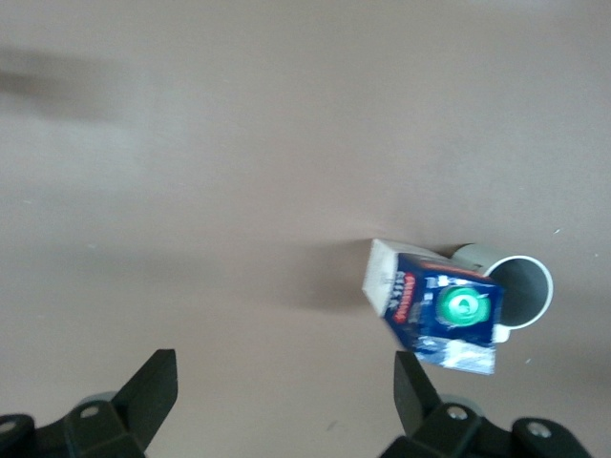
[request] Give a pixel on the cup, and its distance along the optical axis in cm. Return JSON.
[reply] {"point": [519, 287], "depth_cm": 45}
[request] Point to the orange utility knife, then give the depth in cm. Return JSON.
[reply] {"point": null, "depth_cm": null}
